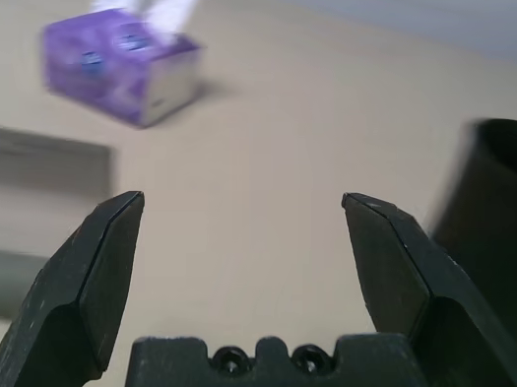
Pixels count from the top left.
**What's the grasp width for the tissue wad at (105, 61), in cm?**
8.6 cm

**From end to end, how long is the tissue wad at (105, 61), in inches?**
6.0 in

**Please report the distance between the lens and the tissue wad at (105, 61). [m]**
0.336 m

